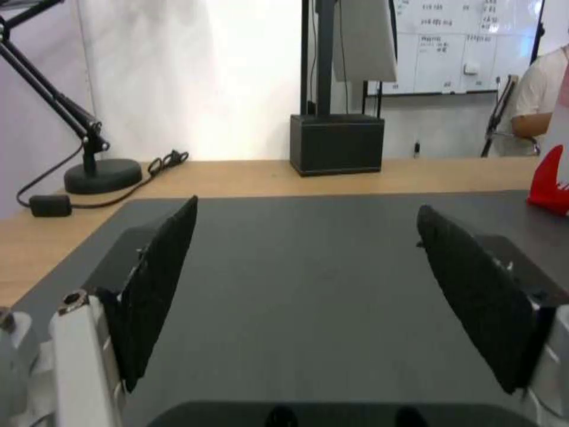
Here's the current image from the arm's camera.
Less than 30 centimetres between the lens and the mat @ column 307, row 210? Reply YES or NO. NO
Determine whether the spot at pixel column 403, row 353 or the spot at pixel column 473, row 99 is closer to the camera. the spot at pixel column 403, row 353
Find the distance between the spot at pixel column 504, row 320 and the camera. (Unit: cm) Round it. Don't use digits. eight centimetres
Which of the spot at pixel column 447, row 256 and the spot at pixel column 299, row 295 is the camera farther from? the spot at pixel column 299, row 295
